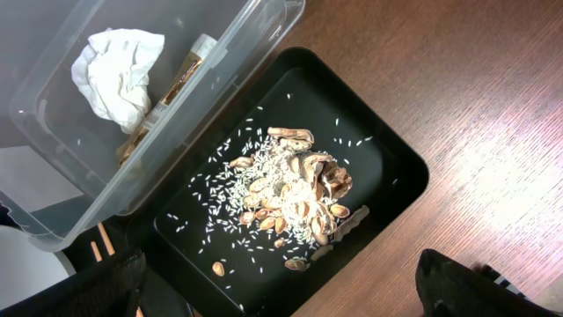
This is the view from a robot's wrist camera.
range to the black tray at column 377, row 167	30.2cm
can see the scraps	true
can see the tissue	true
